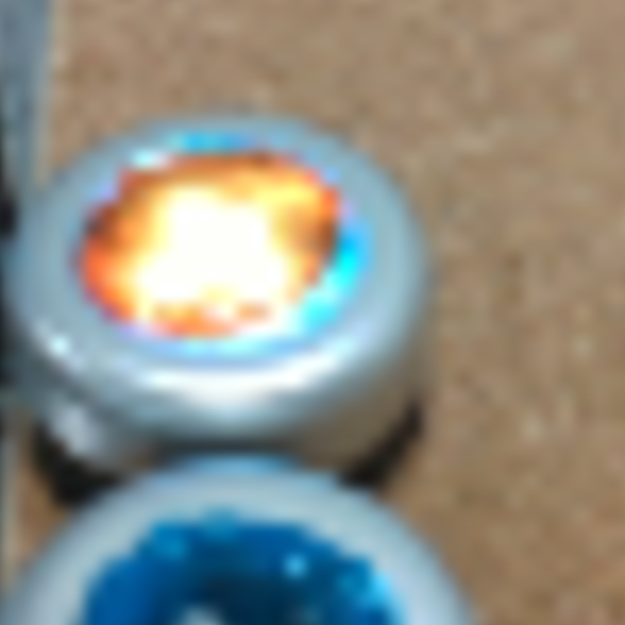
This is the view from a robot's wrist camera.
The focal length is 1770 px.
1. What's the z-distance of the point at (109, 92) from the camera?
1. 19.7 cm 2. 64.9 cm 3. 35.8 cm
3.
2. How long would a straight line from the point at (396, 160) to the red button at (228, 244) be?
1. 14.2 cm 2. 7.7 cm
2.
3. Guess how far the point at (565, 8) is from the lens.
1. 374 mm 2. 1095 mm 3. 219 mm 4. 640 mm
1.
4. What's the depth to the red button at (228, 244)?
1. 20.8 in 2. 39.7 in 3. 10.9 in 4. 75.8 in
3.
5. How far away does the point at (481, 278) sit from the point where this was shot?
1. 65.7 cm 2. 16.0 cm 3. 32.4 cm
3.
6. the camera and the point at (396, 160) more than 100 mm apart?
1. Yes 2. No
1.
